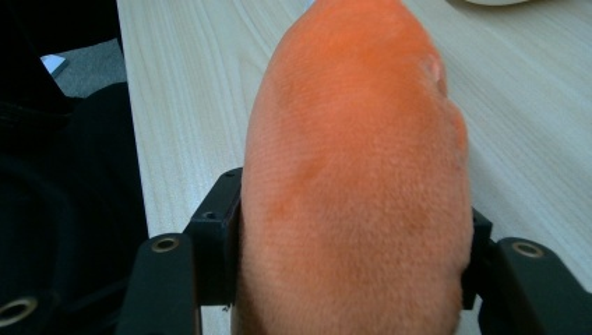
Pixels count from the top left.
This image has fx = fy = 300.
Query: How far into the scene is the surface at [171, 25], counting from the camera?
Result: Roughly 8.0in
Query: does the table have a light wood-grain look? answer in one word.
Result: yes
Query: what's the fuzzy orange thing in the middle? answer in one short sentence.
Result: it looks like a soft plush toy.
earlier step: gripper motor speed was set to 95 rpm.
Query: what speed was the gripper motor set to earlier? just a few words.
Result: 95 rpm
Query: What's the extra depth of the surface at [548, 159] beyond the surface at [249, 318]?
Result: Roughly 1.7in
Query: how far away is the toy seen at [356, 161] from the camera in this shot
Result: Roughly 2.5in
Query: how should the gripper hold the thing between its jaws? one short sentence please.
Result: squeeze it gently but firmly, since it's soft and will squish a bit.
